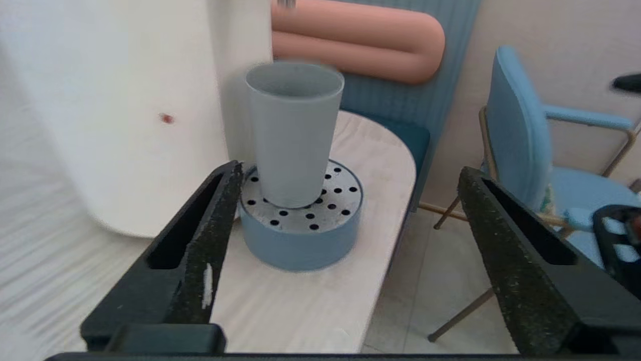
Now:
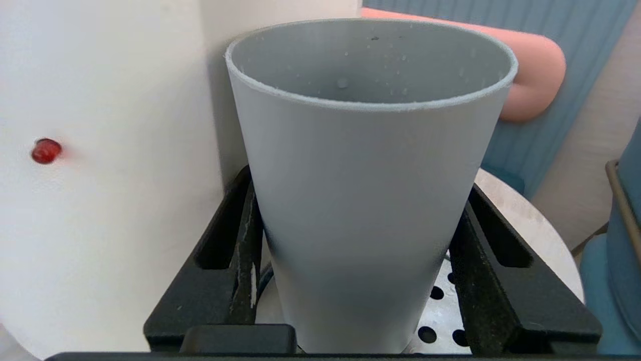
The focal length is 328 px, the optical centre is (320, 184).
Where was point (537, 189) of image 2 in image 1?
[439, 136]
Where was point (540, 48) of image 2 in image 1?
[424, 24]
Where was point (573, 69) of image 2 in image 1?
[451, 38]
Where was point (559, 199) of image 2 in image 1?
[456, 142]
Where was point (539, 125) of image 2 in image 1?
[433, 84]
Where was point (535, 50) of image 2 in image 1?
[421, 25]
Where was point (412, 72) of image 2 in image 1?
[296, 74]
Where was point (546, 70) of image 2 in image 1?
[431, 40]
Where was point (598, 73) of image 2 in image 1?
[468, 41]
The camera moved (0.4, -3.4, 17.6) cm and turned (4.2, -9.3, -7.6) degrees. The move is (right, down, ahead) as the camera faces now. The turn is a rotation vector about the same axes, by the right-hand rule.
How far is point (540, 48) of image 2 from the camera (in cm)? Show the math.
In image 1: (424, 24)
Lens distortion: small
Without the rotation = (424, 24) rotated by (-4.2, 9.3, 7.6) degrees = (502, 62)
Shift in x = 502 - 540 = -38 px
Pixels from centre = 502 - 320 = 182 px
Depth = (focal length * move right - pixels from centre * move ahead) / shift = (328 * 0.4 - 182 * 17.6) / (-38) = (131.2 - 3203.2) / (-38) = -3072 / (-38) = 80.8 cm
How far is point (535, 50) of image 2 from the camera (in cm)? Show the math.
In image 1: (421, 25)
Lens distortion: small
Without the rotation = (421, 25) rotated by (-4.2, 9.3, 7.6) degrees = (498, 62)
Shift in x = 498 - 535 = -37 px
Pixels from centre = 498 - 320 = 178 px
Depth = (focal length * move right - pixels from centre * move ahead) / shift = (328 * 0.4 - 178 * 17.6) / (-37) = (131.2 - 3132.8) / (-37) = -3001.6 / (-37) = 81.1 cm
